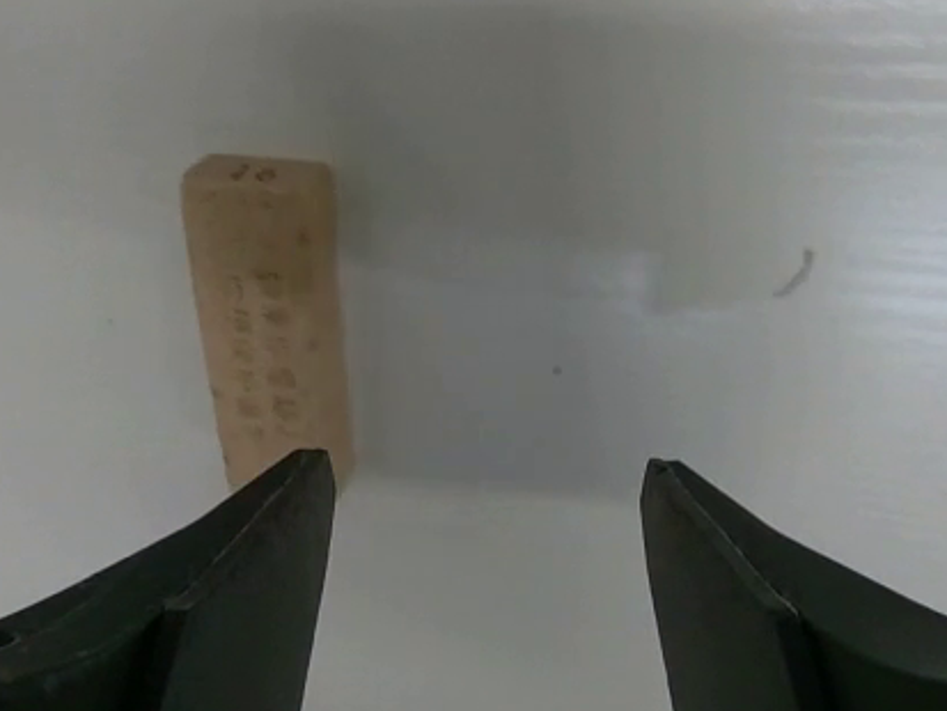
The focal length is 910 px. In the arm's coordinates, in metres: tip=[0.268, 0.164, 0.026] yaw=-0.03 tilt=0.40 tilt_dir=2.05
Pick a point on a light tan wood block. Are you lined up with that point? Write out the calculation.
Light tan wood block: at (257, 216)
Where the gripper would land: (520, 358)
Gap right in the image ≈ -0.045 m
Gap up in the image ≈ 0.033 m
Image right, in the arm's axes = (cos(yaw), sin(yaw)) = (cos(-0.03), sin(-0.03)) = (1.000, -0.030)
Image up, in the arm's axes = (-sin(yaw), cos(yaw)) = (0.030, 1.000)
Move = gap right × image right + gap up × image up = -0.045 × (1.000, -0.030) + 0.033 × (0.030, 1.000) = (-0.044, 0.034) m
Goal = tip + move = (0.268, 0.164) + (-0.044, 0.034) = (0.224, 0.198) m
Distance to move = √((-0.044)² + 0.034²) = 0.056 m
Lined up (within 0.02 m)? 0.056 ≥ 0.02, so no
